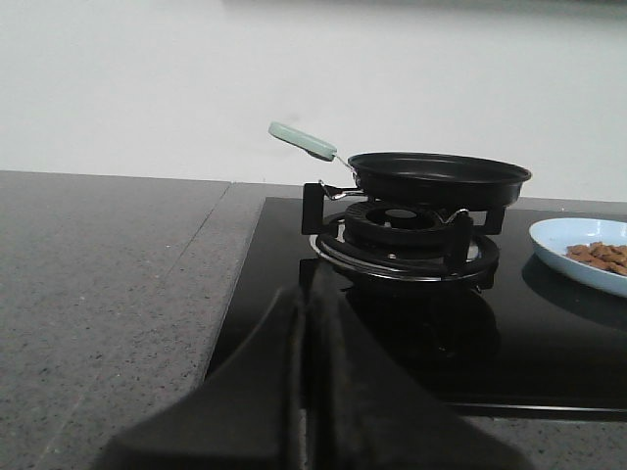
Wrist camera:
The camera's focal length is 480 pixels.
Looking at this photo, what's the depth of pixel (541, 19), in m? Approximately 0.681 metres.
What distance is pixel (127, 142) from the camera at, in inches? Approximately 28.4 inches.
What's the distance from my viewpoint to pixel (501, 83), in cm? Approximately 70.7 centimetres.
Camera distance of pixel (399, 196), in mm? Approximately 388 millimetres.
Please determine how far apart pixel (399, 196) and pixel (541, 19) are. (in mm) Approximately 465 millimetres.
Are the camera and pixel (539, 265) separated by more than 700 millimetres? No.
